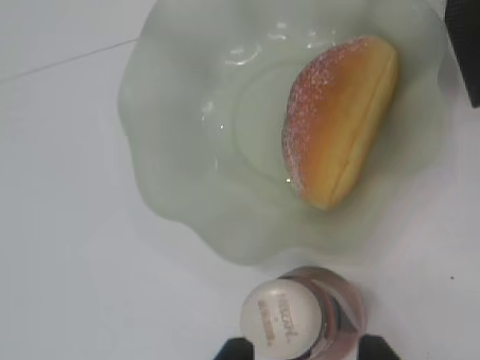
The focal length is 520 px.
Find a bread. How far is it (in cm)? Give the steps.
Pixel: (341, 95)
Endpoints: (299, 194), (365, 36)
Size in the image = sqrt((365 - 299)**2 + (194 - 36)**2) = 171 px
Actual size ~ 11.0 cm
Distance = focal length * actual size / size in the image = 520 * 11.0 / 171 = 33.5 cm
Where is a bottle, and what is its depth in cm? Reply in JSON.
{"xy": [304, 319], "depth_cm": 20.4}
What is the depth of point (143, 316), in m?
0.392
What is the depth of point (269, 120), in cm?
38.9
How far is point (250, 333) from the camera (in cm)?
20.5
